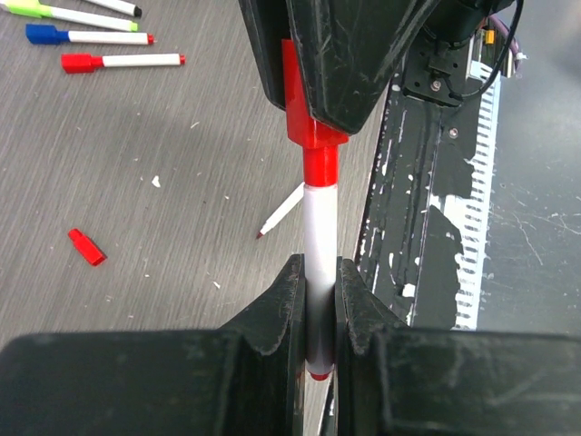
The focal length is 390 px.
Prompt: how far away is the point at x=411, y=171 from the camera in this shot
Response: 393 millimeters

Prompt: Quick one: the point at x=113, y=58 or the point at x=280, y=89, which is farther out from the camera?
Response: the point at x=113, y=58

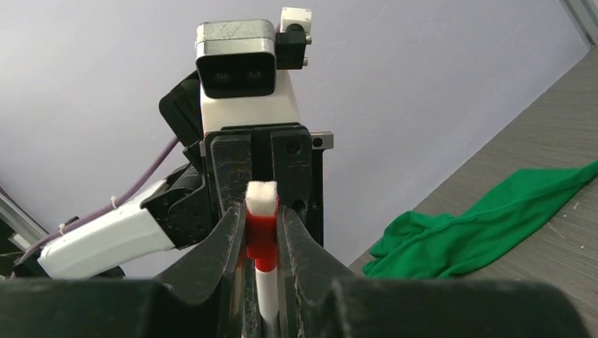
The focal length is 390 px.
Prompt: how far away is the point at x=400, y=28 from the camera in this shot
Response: 726 millimeters

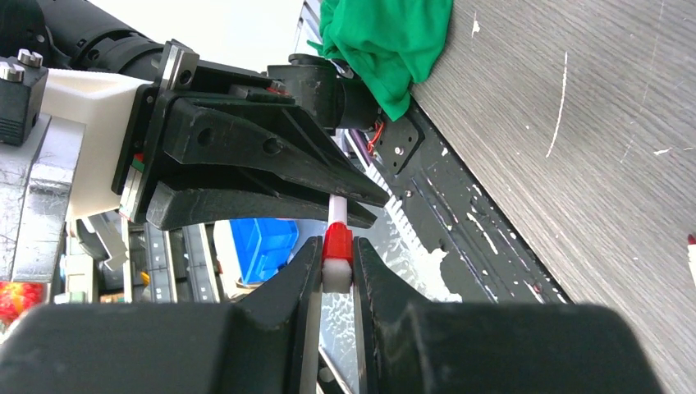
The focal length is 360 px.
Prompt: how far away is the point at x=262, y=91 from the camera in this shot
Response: 186 millimeters

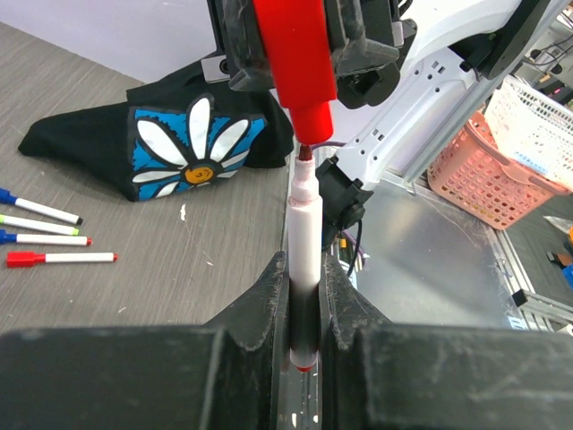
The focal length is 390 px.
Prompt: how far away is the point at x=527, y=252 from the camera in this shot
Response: 2768 millimeters

